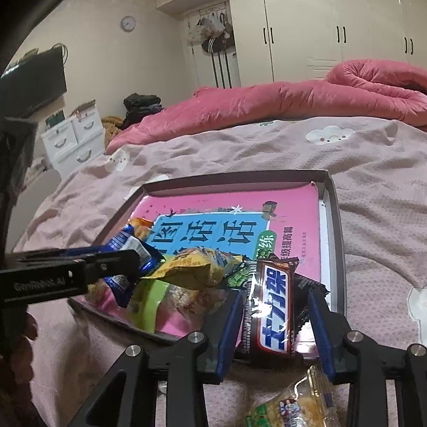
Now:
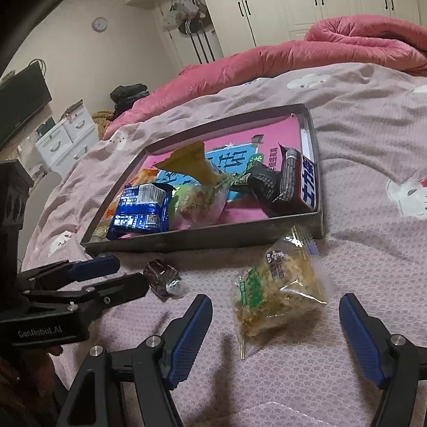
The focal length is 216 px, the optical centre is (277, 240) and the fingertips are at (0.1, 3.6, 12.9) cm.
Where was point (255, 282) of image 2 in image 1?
[265, 426]
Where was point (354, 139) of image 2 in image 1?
[380, 230]
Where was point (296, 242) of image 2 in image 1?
[312, 389]
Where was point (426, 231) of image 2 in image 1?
out of view
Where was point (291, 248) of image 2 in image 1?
[307, 399]
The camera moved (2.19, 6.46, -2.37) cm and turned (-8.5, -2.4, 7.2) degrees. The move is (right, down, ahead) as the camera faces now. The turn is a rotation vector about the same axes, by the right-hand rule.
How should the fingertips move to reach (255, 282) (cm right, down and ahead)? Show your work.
Match in image 1: (265, 426)
Lens distortion: too large to triangulate
Estimated depth ≈ 12.3 cm
Right of the camera = (x - centre x) × depth / focal length = (255 - 277) × 12.3 / 216 = -1.3 cm
Down from the camera = (y - centre y) × depth / focal length = (282 - 240) × 12.3 / 216 = 2.4 cm
From the fingertips = (right, down, depth) - fingertips = (-1.3, 2.4, 12.3) - (0.1, 3.6, 12.9) = (-1.4, -1.2, -0.6) cm
Is that point where the fingertips would close? maybe
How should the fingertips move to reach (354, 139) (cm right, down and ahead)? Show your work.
Match in image 1: (380, 230)
Lens distortion: too large to triangulate
Estimated depth ≈ 21.8 cm
Right of the camera ≈ 8.9 cm
Down from the camera ≈ -11.7 cm
From the fingertips = (right, down, depth) - fingertips = (8.9, -11.7, 21.8) - (0.1, 3.6, 12.9) = (8.8, -15.3, 8.9) cm
Is that point where the fingertips would close? no
